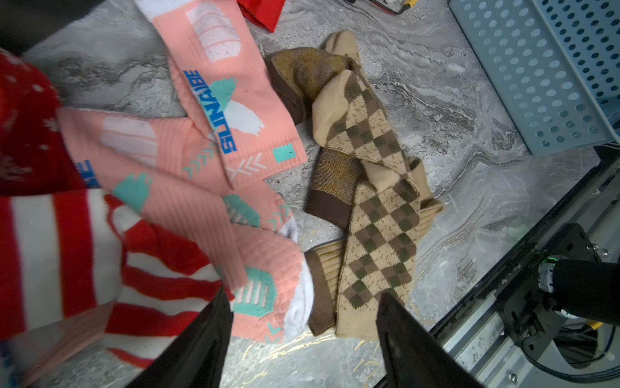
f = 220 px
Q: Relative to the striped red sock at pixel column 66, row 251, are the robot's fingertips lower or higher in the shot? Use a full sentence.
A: The robot's fingertips are lower in the shot.
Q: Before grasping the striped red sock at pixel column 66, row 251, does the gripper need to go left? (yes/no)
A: yes
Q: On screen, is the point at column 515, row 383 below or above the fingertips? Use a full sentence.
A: In the photo, the point at column 515, row 383 is below the fingertips.
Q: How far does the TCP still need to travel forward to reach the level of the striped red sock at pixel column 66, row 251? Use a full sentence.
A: In the pointing direction, the distance still to close between the jaws and the striped red sock at pixel column 66, row 251 is 3.8 cm.
